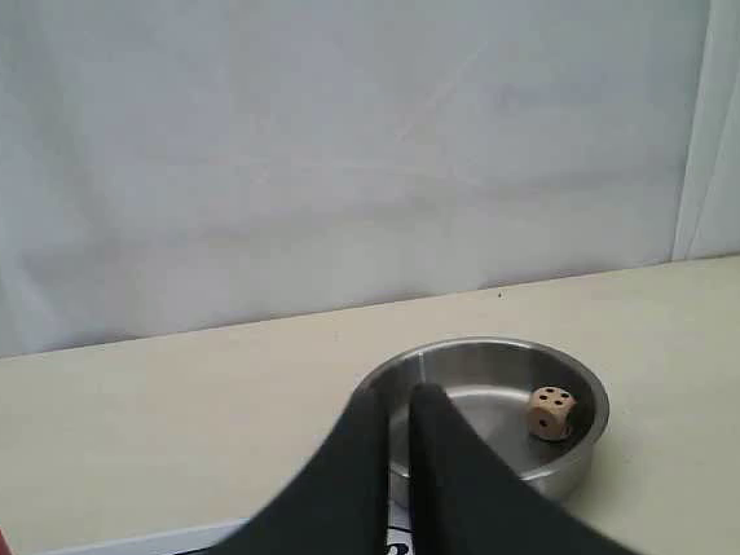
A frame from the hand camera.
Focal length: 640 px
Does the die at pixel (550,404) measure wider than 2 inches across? No.
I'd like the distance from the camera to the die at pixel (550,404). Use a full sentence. Judging by eye, the die at pixel (550,404) is 18.1 inches from the camera.
